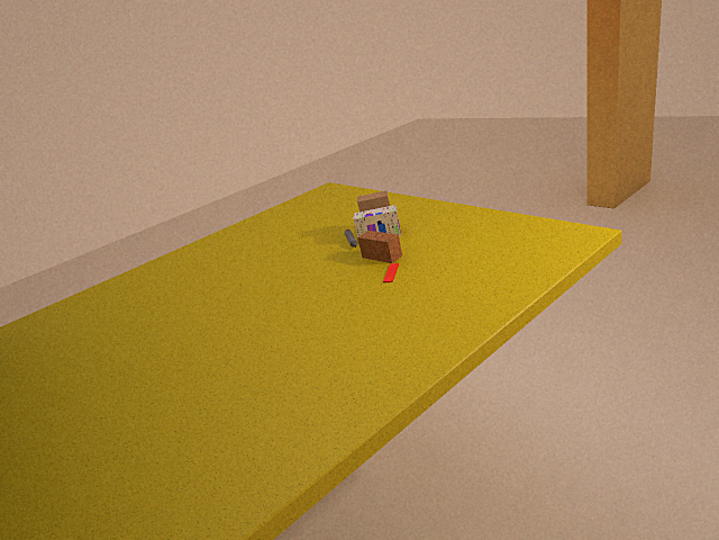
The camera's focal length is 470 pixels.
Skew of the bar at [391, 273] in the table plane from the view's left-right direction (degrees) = 75 deg
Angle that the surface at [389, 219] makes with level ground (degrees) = 90 deg
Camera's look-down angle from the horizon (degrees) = 26 deg
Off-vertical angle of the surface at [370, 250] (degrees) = 0 deg
